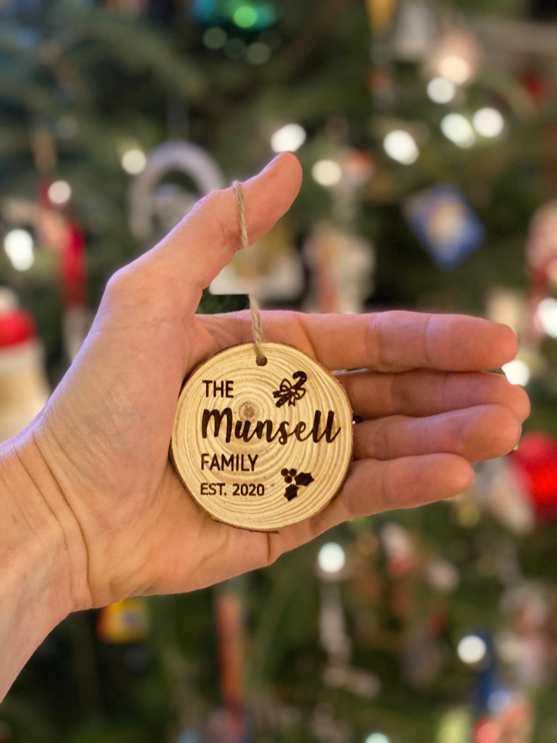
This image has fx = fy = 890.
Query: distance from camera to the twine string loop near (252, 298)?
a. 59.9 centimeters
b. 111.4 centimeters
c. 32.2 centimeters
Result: c
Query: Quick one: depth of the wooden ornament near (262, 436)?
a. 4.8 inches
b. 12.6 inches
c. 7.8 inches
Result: b
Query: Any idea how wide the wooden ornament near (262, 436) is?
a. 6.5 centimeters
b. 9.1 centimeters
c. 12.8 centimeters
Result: a
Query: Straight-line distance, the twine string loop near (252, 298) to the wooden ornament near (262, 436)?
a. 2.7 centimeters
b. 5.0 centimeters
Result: b
